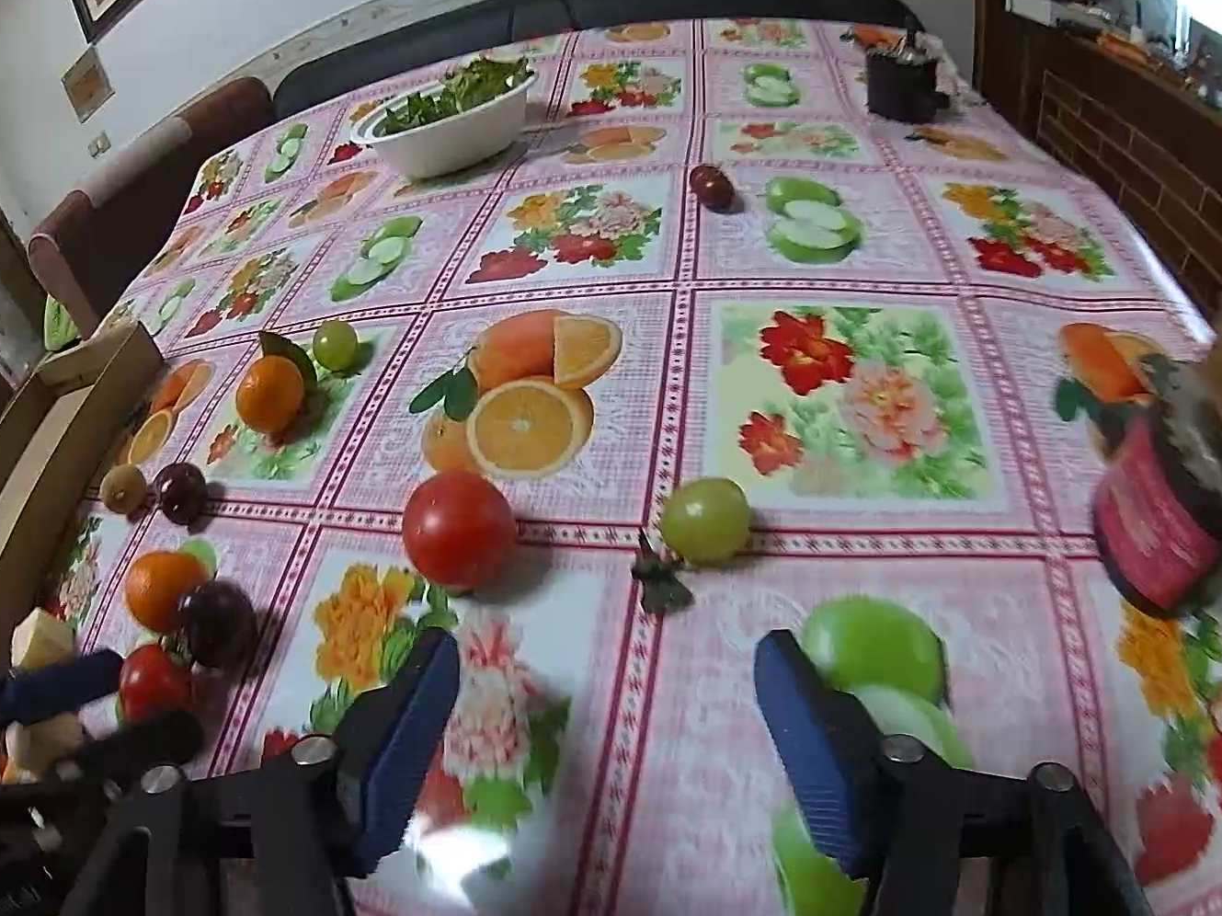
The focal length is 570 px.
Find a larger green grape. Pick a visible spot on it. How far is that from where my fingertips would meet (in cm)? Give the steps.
Where the fingertips would meet: pixel (609, 646), depth ≈ 12.9 cm
Larger green grape: pixel (705, 520), depth ≈ 14.2 cm
Ahead = object depth - fingertip depth = 14.2 - 12.9 = 1.3 cm
Right of the fingertips ≈ 2.4 cm
Down from the fingertips ≈ -2.9 cm
Total distance = √(ahead² + right² + down²) = √(1.3² + 2.4² + (-2.9)²) = 4.0 cm
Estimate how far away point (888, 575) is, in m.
0.139
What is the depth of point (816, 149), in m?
0.288
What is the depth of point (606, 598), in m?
0.151
